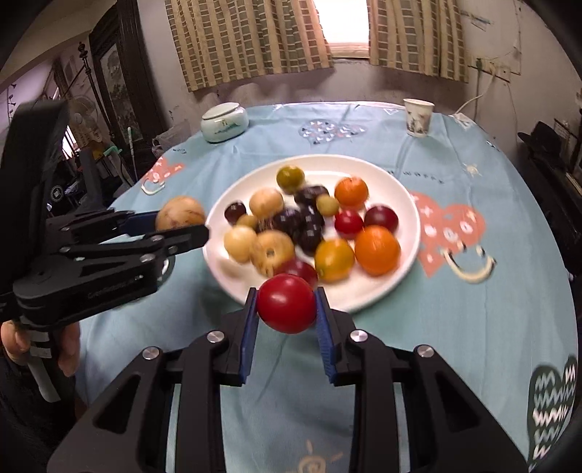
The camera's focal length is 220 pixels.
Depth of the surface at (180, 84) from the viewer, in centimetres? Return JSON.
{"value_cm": 114.5}
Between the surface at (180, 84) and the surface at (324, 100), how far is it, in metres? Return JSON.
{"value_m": 1.003}
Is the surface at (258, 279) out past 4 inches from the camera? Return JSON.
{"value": true}
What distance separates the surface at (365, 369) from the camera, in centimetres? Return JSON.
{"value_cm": 6.0}
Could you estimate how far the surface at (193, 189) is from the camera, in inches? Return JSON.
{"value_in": 15.8}
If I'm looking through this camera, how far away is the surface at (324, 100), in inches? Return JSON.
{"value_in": 40.1}
